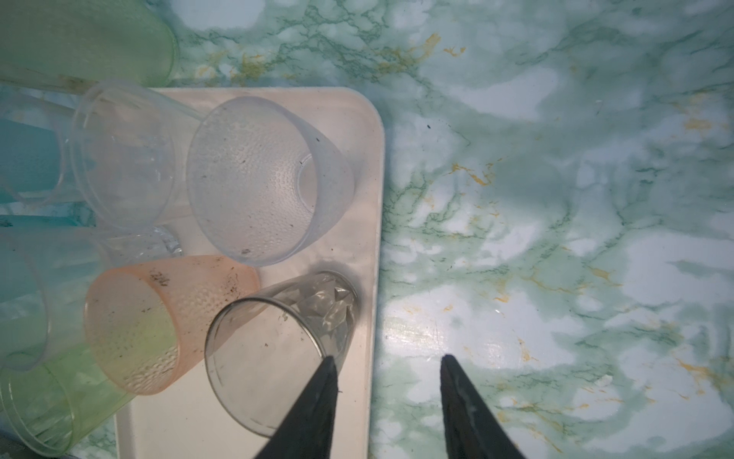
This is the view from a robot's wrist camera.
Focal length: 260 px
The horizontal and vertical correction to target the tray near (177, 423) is twenty-one centimetres left and twenty centimetres down.
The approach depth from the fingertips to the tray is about nine centimetres.
